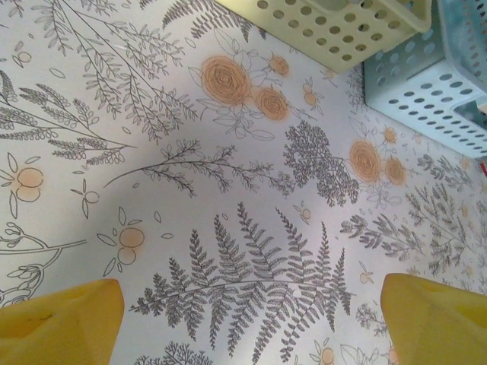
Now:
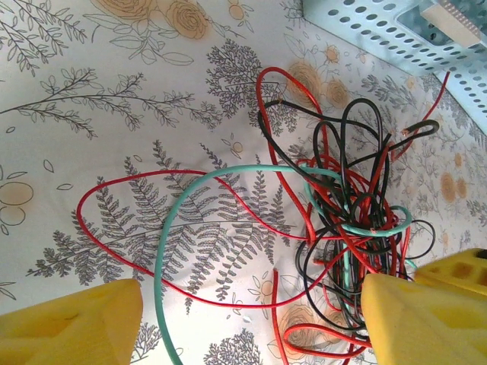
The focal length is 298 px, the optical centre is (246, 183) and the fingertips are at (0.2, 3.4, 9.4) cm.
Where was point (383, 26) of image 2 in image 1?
[439, 114]
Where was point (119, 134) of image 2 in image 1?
[212, 194]
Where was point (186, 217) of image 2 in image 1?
[260, 274]
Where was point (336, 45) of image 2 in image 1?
[394, 127]
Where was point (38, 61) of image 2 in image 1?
[161, 133]
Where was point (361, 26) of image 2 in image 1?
[418, 114]
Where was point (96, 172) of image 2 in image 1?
[191, 225]
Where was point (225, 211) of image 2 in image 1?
[293, 272]
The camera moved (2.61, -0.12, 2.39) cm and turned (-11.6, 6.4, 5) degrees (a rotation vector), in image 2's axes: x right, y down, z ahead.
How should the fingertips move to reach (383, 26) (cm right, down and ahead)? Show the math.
In image 1: (439, 114)
Lens distortion: small, but there's too little parallax to triangulate reliably
Estimated depth: about 25.6 cm
Right of the camera: about 12.0 cm
Down from the camera: about -13.7 cm
From the fingertips = (right, down, depth) - fingertips = (12.0, -13.7, 25.6) - (0.2, 3.4, 9.4) = (11.8, -17.1, 16.2) cm
Between the fingers? no
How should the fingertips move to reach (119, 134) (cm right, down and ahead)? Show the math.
In image 1: (212, 194)
Lens distortion: small
Corrected for the turn = (212, 194) rotated by (11.6, -6.4, -5) degrees = (175, 137)
Disparity in x = 175 - 119 = 56 px
Pixels from centre = 175 - 246 = -71 px
Depth = (focal length * move right - pixels from centre * move ahead) / disparity = (298 * 2.61 - (-71) * 2.39) / 56 = (777.78 - (-169.69)) / 56 = 947.47 / 56 = 16.9 cm
Right of the camera = (x - centre x) * depth / focal length = (119 - 246) * 16.9 / 298 = -7.2 cm
Down from the camera = (y - centre y) * depth / focal length = (134 - 183) * 16.9 / 298 = -2.8 cm
From the fingertips = (right, down, depth) - fingertips = (-7.2, -2.8, 16.9) - (0.2, 3.4, 9.4) = (-7.4, -6.2, 7.5) cm
Between the fingers? no
